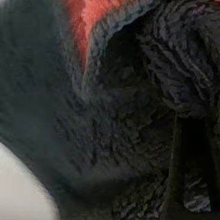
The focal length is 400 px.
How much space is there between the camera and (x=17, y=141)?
176 millimetres

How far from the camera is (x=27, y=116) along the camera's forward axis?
172 mm

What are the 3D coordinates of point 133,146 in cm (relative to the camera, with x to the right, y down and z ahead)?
(0.9, 1.3, 14.4)

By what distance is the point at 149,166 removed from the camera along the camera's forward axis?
141 mm

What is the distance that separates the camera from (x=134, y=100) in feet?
0.457

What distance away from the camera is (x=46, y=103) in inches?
6.53

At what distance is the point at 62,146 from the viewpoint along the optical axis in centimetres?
16.5

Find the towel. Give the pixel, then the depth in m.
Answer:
(56, 124), 0.165 m

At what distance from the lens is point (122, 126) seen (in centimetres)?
14.6

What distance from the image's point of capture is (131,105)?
0.462ft
